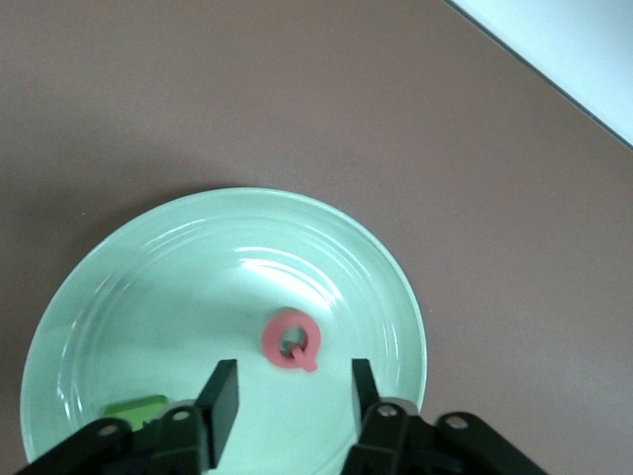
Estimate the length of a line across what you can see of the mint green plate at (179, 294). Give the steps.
Physical span ≈ 18.5 cm
Edges: (42, 316), (424, 344)
Apparent span = √((424 − 42)² + (344 − 316)²) = 383 px
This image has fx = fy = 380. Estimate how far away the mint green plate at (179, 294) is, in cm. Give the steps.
Depth = focal length × physical span / apparent span = 380 × 18.5 / 383 = 18.4 cm
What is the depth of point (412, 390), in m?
0.21
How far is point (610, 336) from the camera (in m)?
0.29
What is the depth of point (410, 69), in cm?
22.9
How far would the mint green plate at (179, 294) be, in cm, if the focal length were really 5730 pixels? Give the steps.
Depth = focal length × physical span / apparent span = 5730 × 18.5 / 383 = 276.8 cm
